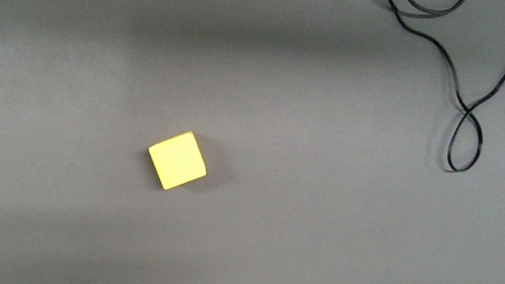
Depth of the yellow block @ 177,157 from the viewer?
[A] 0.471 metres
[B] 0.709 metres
A
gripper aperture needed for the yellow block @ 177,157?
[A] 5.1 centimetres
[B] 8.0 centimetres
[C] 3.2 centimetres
A
